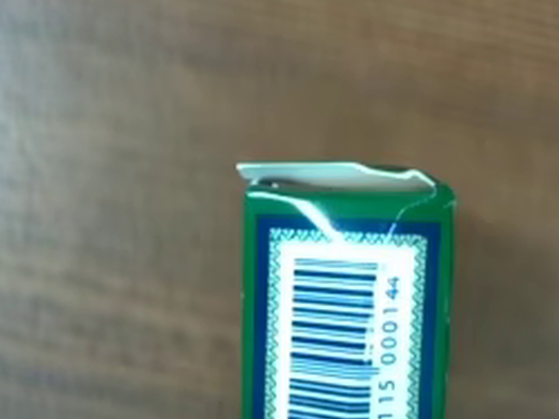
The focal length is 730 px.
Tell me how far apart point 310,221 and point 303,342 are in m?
0.01

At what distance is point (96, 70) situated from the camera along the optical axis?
127 millimetres

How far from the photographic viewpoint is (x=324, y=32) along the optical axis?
12.4 cm

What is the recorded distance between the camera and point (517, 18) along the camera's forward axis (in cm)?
12.2

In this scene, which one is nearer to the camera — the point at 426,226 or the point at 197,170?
the point at 426,226

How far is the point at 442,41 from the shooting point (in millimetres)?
123

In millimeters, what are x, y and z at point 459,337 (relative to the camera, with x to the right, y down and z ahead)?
(31, 22, 120)

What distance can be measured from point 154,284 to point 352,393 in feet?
0.18

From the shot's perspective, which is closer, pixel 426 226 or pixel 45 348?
pixel 426 226

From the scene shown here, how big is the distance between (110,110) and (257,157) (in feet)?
0.09

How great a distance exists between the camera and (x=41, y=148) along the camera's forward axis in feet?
0.42

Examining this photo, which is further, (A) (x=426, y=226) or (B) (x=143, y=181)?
(B) (x=143, y=181)

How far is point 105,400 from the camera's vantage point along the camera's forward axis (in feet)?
0.41

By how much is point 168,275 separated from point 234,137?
2.6 cm

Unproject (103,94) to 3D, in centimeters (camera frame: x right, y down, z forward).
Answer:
(-3.0, -2.0, 12.7)

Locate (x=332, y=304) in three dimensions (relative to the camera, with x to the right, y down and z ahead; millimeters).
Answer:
(6, 10, 79)

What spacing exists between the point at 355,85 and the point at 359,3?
0.048 ft

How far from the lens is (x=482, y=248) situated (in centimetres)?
12.1

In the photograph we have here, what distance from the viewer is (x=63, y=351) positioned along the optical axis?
12.6cm

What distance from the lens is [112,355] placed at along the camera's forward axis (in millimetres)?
125
